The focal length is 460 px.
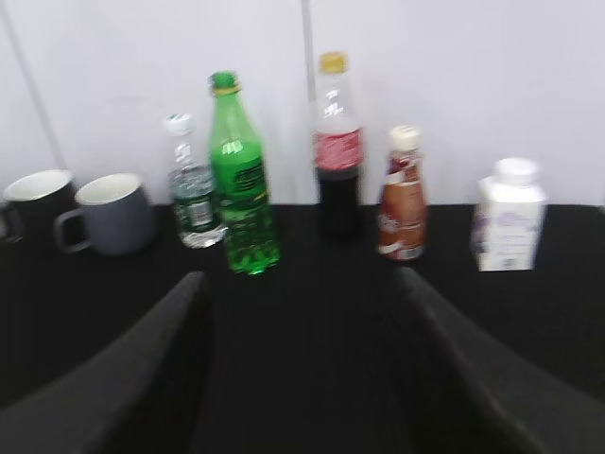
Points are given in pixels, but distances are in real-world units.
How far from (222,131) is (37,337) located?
28.5 centimetres

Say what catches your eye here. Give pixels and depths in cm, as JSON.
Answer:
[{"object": "white carton", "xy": [509, 218], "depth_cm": 47.0}]

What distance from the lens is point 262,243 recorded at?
52.5 cm

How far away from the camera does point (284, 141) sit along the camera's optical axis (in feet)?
2.076

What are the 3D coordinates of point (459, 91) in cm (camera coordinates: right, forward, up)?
(18.8, 56.6, 14.4)

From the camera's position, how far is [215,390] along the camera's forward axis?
404mm

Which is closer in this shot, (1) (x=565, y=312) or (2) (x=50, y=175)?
(1) (x=565, y=312)

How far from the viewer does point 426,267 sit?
0.515 m

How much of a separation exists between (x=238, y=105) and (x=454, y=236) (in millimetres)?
299

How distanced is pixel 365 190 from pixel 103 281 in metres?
0.355

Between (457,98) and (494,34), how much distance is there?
3.17 inches

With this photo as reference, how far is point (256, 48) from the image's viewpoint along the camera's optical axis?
56.9cm

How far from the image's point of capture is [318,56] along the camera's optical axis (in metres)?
0.565

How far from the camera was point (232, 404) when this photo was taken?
39.1cm

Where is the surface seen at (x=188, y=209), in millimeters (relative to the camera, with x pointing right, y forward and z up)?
(-142, 568, 0)

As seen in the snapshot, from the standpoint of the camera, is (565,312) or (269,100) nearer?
(565,312)

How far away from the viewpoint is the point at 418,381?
93 millimetres
